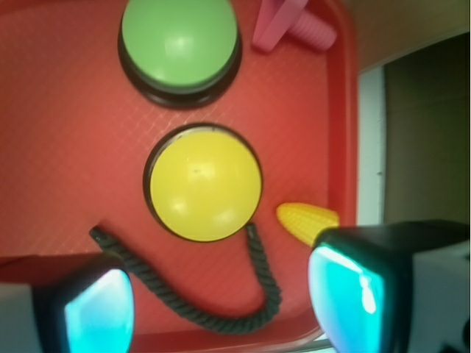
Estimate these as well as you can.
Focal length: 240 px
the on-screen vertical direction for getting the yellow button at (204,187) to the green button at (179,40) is up
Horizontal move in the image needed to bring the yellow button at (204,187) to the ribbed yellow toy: right.
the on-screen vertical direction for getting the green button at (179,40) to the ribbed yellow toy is down
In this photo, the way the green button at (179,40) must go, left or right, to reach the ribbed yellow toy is right.
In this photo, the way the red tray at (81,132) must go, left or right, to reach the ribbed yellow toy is right.
